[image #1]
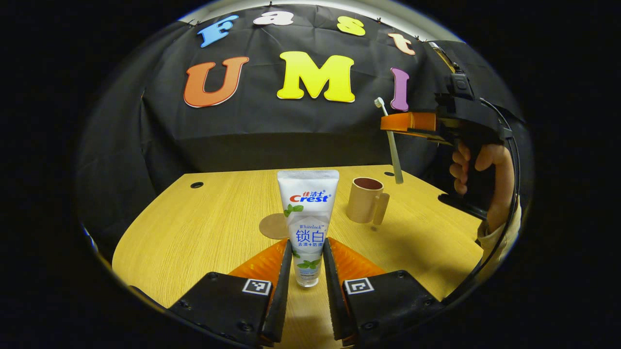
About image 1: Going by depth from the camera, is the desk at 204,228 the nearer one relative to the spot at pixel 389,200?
yes
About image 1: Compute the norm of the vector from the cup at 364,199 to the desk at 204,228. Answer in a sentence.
It comes to 36.9 centimetres.
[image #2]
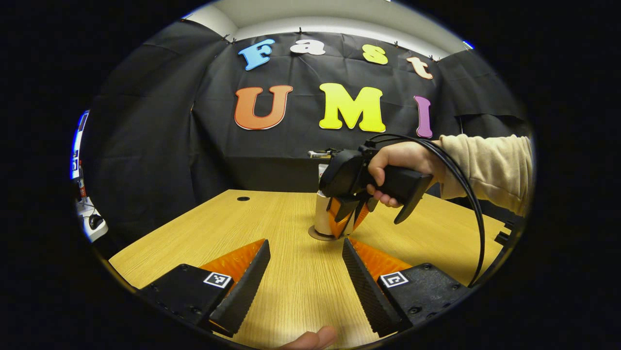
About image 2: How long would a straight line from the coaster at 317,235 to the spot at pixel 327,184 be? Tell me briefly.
About 20.1 centimetres apart.
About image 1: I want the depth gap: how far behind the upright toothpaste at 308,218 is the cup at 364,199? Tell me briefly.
19.7 centimetres more distance.
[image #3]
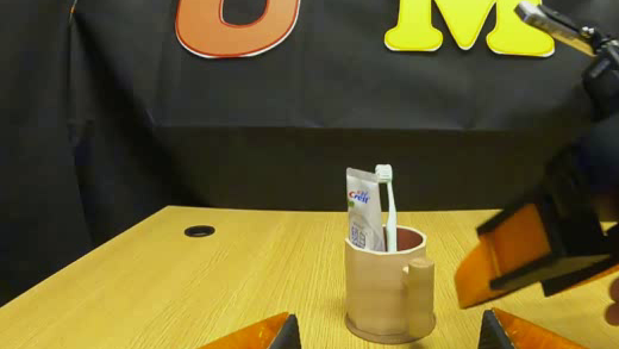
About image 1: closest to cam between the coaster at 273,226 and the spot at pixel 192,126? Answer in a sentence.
The coaster at 273,226 is closer.
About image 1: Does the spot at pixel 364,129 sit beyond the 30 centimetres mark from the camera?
yes
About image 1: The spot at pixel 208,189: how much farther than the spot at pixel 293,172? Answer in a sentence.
The spot at pixel 208,189 sits 35.8 centimetres further back.
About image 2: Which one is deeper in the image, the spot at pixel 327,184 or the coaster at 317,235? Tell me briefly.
the coaster at 317,235
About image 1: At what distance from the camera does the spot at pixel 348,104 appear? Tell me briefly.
About 62.1 centimetres from the camera.
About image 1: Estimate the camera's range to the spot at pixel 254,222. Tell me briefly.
33.2 centimetres, roughly.
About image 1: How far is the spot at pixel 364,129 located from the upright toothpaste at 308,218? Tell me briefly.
Estimated: 70.1 centimetres.
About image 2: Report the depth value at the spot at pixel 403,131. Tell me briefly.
Approximately 69.1 centimetres.
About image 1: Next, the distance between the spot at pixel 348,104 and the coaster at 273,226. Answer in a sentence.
I'd say 64.2 centimetres.
